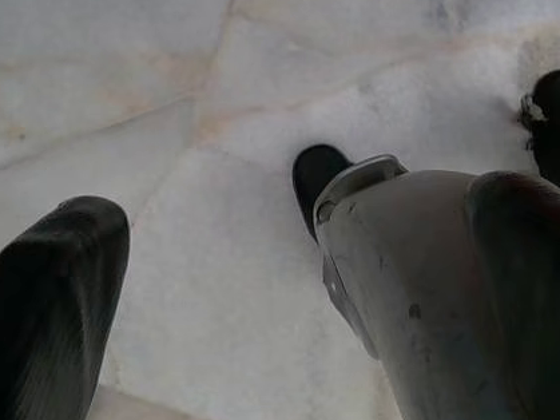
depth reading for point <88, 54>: 58 cm
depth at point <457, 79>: 59 cm
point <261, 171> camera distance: 60 cm
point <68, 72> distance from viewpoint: 59 cm
